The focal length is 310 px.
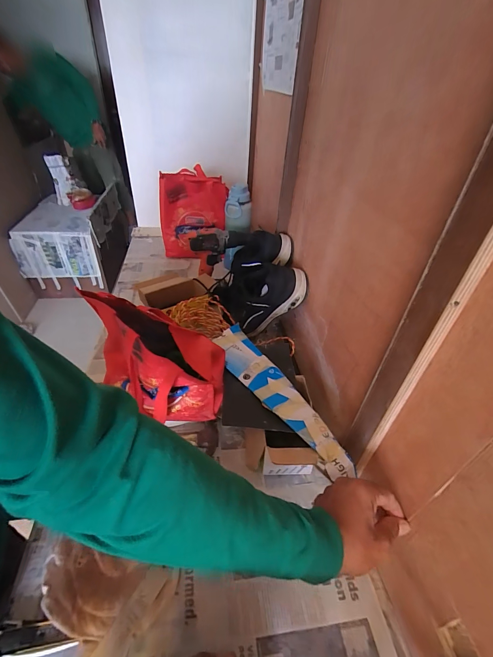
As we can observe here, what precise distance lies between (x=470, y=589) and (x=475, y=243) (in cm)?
32.5

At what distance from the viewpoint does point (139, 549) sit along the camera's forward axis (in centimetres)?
26.7

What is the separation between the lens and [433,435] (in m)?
0.34

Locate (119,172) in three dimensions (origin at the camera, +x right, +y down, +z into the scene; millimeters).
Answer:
(-980, -1202, 2366)

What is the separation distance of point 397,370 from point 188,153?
1.57 m

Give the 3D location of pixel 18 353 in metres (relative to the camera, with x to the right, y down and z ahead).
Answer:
(-0.152, 0.017, 0.206)

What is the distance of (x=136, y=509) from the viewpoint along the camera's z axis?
0.25 metres

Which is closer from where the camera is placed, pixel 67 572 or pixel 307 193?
pixel 67 572

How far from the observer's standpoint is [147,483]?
254 mm

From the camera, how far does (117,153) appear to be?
2303 millimetres

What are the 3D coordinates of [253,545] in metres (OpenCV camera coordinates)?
(0.007, 0.198, 0.281)

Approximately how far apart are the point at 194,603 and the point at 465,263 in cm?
52.3

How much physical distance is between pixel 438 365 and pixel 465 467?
3.90 inches

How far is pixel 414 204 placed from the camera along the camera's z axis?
0.34m

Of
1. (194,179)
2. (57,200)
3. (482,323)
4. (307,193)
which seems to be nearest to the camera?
(482,323)

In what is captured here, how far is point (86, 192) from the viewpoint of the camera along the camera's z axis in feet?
6.63

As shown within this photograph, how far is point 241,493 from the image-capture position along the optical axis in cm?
29.9

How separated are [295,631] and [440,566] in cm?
21.2

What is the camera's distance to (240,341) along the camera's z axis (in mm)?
672

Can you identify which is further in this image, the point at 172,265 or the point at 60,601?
the point at 172,265

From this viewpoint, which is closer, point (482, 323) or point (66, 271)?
point (482, 323)

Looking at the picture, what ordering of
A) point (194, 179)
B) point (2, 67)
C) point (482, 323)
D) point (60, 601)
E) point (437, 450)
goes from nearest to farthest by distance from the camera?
point (482, 323), point (437, 450), point (60, 601), point (194, 179), point (2, 67)

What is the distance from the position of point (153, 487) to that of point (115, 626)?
0.28 meters
